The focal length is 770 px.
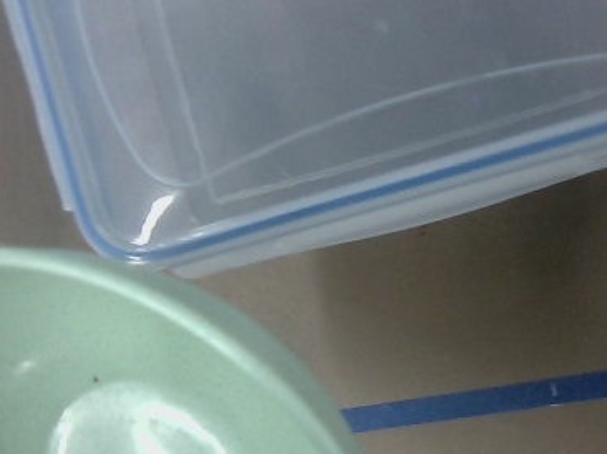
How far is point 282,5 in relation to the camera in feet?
0.96

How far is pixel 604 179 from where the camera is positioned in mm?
270

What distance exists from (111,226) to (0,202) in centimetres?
11.7

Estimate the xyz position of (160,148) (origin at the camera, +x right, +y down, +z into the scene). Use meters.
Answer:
(-0.056, -0.030, 0.306)

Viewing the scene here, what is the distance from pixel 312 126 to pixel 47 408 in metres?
0.15

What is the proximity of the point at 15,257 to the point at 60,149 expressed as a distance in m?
0.12

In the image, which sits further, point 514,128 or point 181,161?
point 181,161

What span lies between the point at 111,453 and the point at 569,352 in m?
0.17

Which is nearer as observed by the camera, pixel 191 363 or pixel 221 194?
pixel 191 363

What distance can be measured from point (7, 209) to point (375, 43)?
0.16 meters

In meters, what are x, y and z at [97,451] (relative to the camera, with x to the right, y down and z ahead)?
(-0.047, 0.052, 0.175)

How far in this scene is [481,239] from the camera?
28.0 cm

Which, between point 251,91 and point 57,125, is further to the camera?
point 251,91

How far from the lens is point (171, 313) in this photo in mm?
127

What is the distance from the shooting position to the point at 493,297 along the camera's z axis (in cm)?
27.9

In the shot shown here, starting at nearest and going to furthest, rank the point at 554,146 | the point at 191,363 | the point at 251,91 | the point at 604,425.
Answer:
1. the point at 191,363
2. the point at 554,146
3. the point at 604,425
4. the point at 251,91

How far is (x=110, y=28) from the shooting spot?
1.015 ft

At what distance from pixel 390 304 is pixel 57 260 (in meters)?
0.18

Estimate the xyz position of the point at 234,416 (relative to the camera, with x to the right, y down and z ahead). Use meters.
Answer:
(-0.015, 0.040, 0.161)

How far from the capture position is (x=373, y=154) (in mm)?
287

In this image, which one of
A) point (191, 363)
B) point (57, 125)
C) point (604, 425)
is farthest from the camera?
point (604, 425)

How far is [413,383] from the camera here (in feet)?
0.94

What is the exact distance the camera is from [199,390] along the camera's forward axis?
0.16m
